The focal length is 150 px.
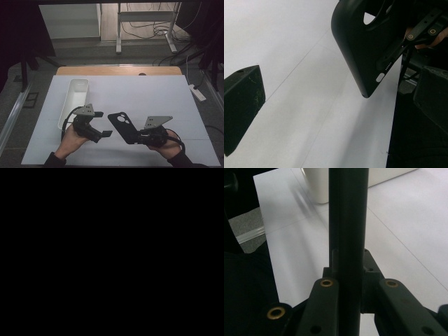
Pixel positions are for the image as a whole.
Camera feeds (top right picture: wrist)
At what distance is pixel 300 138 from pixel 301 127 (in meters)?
0.016

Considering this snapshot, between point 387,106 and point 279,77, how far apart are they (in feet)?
0.674

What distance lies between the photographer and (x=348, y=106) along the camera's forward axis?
265mm

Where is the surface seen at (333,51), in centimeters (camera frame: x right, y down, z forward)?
(-0.6, -7.3, 34.0)

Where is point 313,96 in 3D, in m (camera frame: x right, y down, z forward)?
(-0.039, 0.021, 0.257)

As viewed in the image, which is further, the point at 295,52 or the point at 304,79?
the point at 295,52

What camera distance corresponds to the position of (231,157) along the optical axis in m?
0.174

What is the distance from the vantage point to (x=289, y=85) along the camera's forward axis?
255 millimetres

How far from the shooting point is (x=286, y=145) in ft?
0.653

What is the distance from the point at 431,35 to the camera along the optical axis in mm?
169

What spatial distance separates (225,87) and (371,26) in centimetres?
12.6

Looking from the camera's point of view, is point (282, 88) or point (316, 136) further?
point (282, 88)

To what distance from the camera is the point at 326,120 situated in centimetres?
23.8

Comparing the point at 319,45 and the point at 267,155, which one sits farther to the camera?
the point at 319,45

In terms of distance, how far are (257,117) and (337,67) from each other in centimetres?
17.4

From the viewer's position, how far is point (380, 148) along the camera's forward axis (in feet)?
0.778

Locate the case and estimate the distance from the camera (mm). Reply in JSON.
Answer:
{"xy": [367, 49], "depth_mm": 153}

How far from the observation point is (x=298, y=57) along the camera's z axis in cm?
29.9
